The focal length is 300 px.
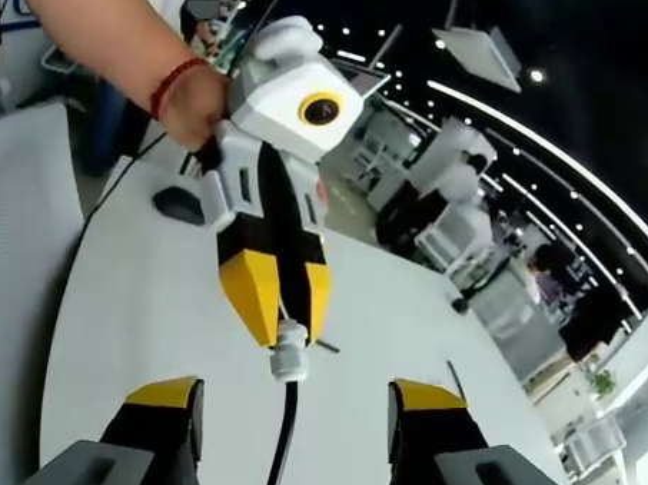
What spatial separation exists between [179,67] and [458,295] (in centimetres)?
116.8

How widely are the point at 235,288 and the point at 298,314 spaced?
1.50 inches

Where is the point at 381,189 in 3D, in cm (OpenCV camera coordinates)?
(89.0, -80.5, 457.0)

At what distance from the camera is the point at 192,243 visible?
1.367 feet

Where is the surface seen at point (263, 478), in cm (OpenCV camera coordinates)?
(-4.8, 22.3, 21.8)

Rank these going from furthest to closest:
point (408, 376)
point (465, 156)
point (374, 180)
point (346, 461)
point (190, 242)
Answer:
point (374, 180)
point (465, 156)
point (408, 376)
point (190, 242)
point (346, 461)

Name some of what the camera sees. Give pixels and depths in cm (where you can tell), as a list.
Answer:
- cable (272,484)
- gland (286,355): 13.4 cm

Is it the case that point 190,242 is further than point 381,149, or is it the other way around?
point 381,149

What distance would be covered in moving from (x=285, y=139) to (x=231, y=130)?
36mm

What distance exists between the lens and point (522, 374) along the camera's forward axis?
0.880 m

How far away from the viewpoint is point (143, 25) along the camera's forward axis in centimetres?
16.5

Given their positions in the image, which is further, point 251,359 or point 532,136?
point 532,136

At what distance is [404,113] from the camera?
15.768 ft

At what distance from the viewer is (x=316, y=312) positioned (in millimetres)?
162

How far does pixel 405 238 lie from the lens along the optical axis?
3.289 m

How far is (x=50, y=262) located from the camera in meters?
0.226

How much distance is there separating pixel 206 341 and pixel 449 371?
53.6 cm

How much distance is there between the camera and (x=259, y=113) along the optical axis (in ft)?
0.522
